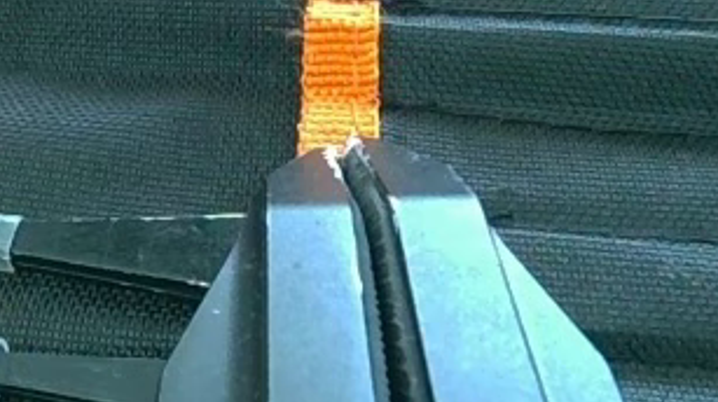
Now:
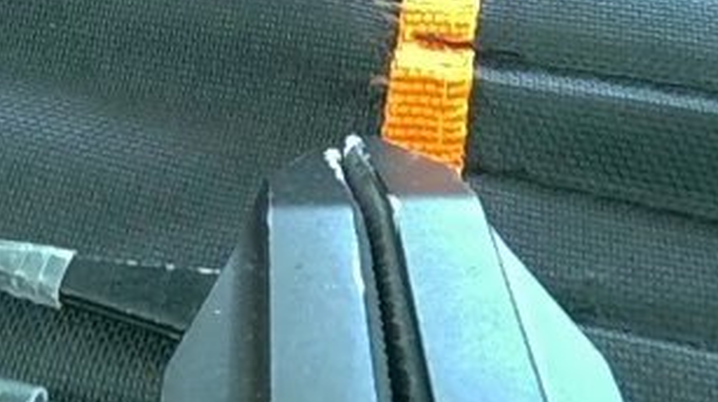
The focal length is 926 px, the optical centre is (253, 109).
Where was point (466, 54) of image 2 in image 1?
[372, 4]
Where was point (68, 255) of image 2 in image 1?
[16, 220]
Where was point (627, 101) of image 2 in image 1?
[521, 33]
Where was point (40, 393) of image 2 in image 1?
[1, 344]
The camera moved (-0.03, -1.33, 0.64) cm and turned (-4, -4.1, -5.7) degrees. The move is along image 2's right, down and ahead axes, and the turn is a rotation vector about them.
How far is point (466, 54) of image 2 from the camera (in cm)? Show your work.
Same point in image 1: (372, 4)
Lens distortion: small
With the camera's turn undone = (372, 4) rotated by (4, 4.1, 5.7) degrees = (455, -48)
Shift in y = -48 - 54 = -102 px
Pixels from centre = -48 - 109 = -157 px
Depth = (focal length * move down - pixels from centre * move ahead) / shift = (926 * (-1.33) - (-157) * 0.64) / (-102) = (-1231.58 - (-100.48)) / (-102) = -1131.1 / (-102) = 11.1 cm
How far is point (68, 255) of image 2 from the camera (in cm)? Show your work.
Same point in image 1: (16, 220)
Lens distortion: small
With the camera's turn undone = (16, 220) rotated by (4, 4.1, 5.7) degrees = (80, 133)
Shift in y = 133 - 255 = -122 px
Pixels from centre = 133 - 109 = 24 px
Depth = (focal length * move down - pixels from centre * move ahead) / shift = (926 * (-1.33) - 24 * 0.64) / (-122) = (-1231.58 - 15.36) / (-122) = -1246.94 / (-122) = 10.2 cm
